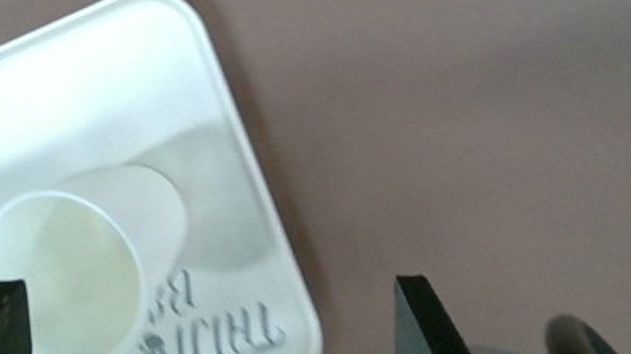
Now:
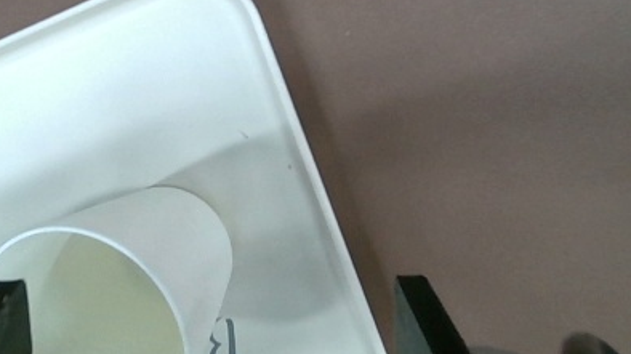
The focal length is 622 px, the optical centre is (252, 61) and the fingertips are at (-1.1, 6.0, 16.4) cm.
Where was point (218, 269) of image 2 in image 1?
[174, 229]
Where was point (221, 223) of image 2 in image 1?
[177, 193]
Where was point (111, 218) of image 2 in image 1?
[88, 187]
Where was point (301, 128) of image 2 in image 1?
[239, 118]
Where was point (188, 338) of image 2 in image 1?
[147, 283]
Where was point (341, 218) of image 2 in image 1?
[272, 188]
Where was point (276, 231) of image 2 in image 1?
[221, 198]
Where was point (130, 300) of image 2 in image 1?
[102, 249]
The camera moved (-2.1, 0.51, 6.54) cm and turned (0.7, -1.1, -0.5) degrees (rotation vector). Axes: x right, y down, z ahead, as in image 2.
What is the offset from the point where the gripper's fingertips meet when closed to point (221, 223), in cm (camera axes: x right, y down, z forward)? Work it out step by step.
Same point in image 1: (177, 193)
Lens distortion: small
Corrected for the turn = (177, 193) rotated by (-0.7, 1.1, 0.5) degrees = (188, 200)
Shift in x = 188 - 221 = -33 px
Pixels from centre = 188 - 252 = -64 px
Depth = (focal length · move right - pixels from centre · move ahead) / shift = (622 · (-2.1) - (-64) · 6.54) / (-33) = (-1306.2 - (-418.56)) / (-33) = -887.64 / (-33) = 26.9 cm
Right of the camera = (x - centre x) · depth / focal length = (221 - 252) · 26.9 / 622 = -1.3 cm
Down from the camera = (y - centre y) · depth / focal length = (223 - 61) · 26.9 / 622 = 7.0 cm
From the fingertips = (right, down, depth) - fingertips = (-1.3, 7.0, 26.9) - (-1.1, 6.0, 16.4) = (-0.2, 1.0, 10.5) cm
Between the fingers? no
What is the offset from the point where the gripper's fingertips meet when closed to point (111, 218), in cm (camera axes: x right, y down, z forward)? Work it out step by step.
Same point in image 1: (88, 187)
Lens distortion: small
Corrected for the turn = (88, 187) rotated by (-0.7, 1.1, 0.5) degrees = (99, 193)
Shift in y = 193 - 218 = -25 px
Pixels from centre = 193 - 61 = 132 px
Depth = (focal length · move down - pixels from centre · move ahead) / shift = (622 · 0.51 - 132 · 6.54) / (-25) = (317.22 - 863.28) / (-25) = -546.06 / (-25) = 21.8 cm
Right of the camera = (x - centre x) · depth / focal length = (111 - 252) · 21.8 / 622 = -4.9 cm
Down from the camera = (y - centre y) · depth / focal length = (218 - 61) · 21.8 / 622 = 5.5 cm
From the fingertips = (right, down, depth) - fingertips = (-4.9, 5.5, 21.8) - (-1.1, 6.0, 16.4) = (-3.8, -0.5, 5.4) cm
Between the fingers? no
